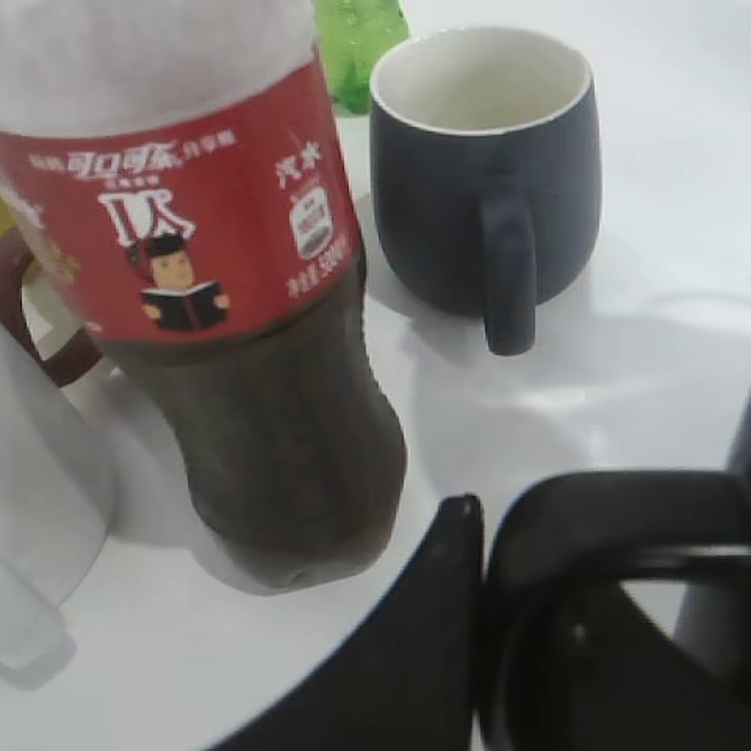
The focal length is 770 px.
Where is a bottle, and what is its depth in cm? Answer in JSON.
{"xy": [163, 157], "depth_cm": 11.5}
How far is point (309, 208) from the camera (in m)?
0.14
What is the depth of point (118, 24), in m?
0.10
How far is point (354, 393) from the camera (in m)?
0.18
